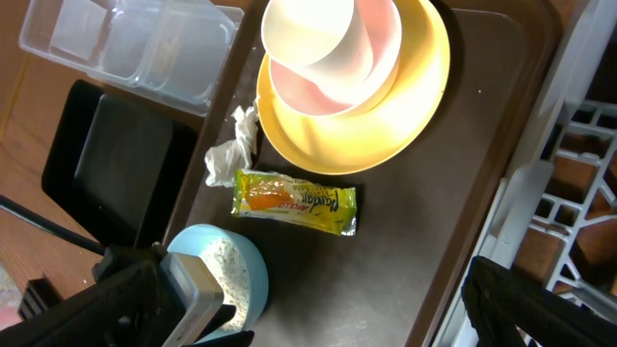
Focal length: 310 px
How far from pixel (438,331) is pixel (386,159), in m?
about 0.137 meters
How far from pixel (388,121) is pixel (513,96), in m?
about 0.093 meters
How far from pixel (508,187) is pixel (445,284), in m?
about 0.109 meters
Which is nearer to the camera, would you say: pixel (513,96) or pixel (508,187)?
pixel (508,187)
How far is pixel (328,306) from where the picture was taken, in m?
about 0.282 meters
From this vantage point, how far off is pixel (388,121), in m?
about 0.273 meters
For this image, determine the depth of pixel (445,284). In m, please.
about 0.238 meters
